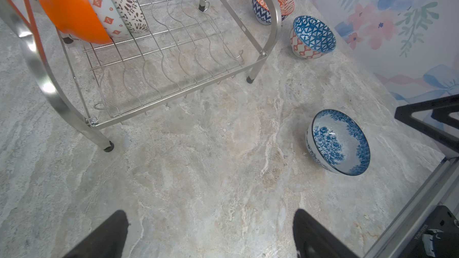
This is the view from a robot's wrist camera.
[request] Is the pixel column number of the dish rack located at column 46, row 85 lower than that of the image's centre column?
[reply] yes
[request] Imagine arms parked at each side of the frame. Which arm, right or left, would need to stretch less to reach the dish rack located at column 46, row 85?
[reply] left
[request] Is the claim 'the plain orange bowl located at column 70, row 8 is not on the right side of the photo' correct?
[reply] yes
